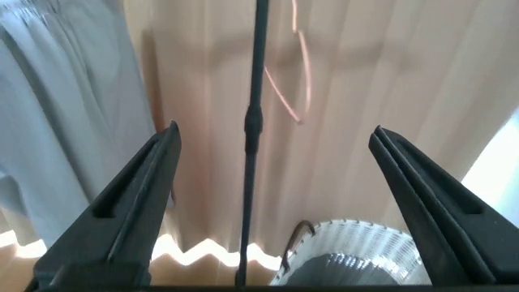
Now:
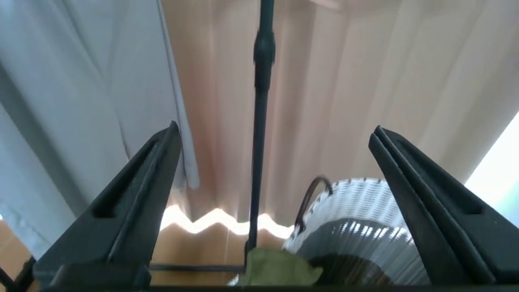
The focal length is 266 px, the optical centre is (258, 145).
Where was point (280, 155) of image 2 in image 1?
[269, 191]
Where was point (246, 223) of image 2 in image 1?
[237, 253]
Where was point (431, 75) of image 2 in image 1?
[402, 125]
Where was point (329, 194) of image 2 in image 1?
[312, 235]
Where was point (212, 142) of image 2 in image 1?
[206, 179]
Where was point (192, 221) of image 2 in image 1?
[184, 251]
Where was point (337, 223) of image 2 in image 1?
[322, 258]
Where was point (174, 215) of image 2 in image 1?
[166, 245]
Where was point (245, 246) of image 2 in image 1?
[235, 278]
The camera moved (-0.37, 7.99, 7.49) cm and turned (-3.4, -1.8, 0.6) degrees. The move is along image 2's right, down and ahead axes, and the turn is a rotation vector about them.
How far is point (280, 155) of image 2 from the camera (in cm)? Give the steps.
Match in image 1: (269, 191)
Lens distortion: small
With the camera's turn undone = (269, 191) rotated by (3.4, 1.8, -0.6) degrees = (278, 175)
Disparity in y = 175 - 155 = 20 px
Pixels from centre = 175 - 145 = 30 px
Depth = (focal length × move down - pixels from centre × move ahead) / disparity = (266 × 7.99 - 30 × 7.49) / 20 = (2125.34 - 224.7) / 20 = 1900.64 / 20 = 95.0 cm
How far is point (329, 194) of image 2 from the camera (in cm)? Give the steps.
Match in image 1: (312, 235)
Lens distortion: small
With the camera's turn undone = (312, 235) rotated by (3.4, 1.8, -0.6) degrees = (321, 218)
Disparity in y = 218 - 194 = 24 px
Pixels from centre = 218 - 145 = 73 px
Depth = (focal length × move down - pixels from centre × move ahead) / disparity = (266 × 7.99 - 73 × 7.49) / 24 = (2125.34 - 546.77) / 24 = 1578.57 / 24 = 65.8 cm
